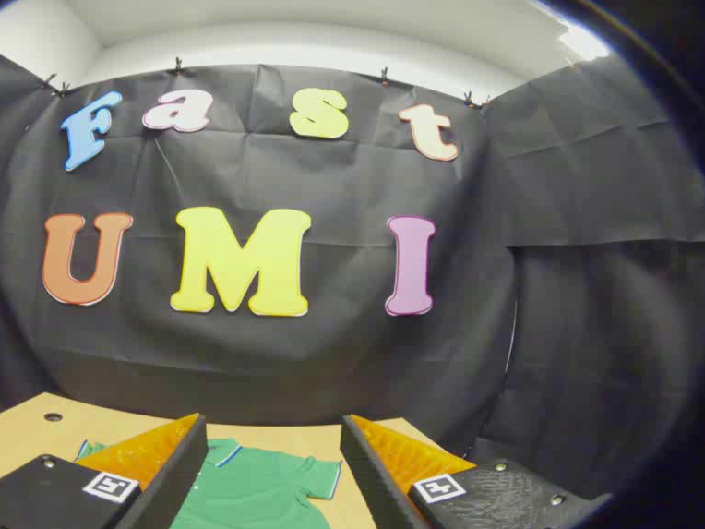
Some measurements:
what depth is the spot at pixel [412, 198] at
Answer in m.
0.92
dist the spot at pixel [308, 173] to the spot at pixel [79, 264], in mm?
737
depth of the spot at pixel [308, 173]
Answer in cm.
85
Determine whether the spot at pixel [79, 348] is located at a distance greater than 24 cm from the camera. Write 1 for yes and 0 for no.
1
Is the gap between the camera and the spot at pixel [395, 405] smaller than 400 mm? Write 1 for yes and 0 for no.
0
